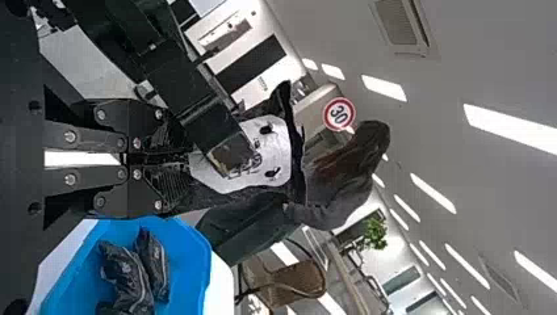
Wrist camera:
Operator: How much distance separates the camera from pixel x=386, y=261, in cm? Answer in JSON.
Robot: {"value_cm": 892.9}
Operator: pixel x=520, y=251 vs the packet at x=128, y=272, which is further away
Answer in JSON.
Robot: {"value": "pixel x=520, y=251"}
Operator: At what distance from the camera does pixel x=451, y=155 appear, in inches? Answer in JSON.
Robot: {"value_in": 154.6}
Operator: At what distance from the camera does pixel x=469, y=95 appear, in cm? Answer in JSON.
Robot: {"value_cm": 281.6}
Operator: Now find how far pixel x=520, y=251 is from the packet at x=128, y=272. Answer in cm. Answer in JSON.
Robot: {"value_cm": 489.7}
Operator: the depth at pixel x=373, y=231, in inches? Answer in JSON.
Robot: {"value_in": 351.1}
